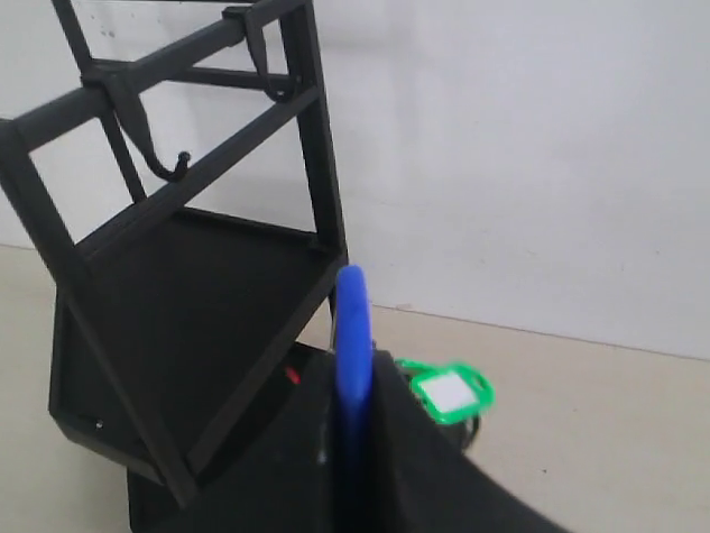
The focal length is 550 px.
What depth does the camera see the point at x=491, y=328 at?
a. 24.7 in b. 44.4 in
a
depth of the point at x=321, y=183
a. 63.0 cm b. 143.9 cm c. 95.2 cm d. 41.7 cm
d
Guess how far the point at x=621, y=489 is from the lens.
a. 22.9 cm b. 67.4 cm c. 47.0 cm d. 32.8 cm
c
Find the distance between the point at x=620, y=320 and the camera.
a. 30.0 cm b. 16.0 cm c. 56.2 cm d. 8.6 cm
c
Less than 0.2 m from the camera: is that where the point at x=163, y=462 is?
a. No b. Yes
a
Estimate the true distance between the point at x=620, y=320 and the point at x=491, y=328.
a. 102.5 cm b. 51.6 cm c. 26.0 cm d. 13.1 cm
d
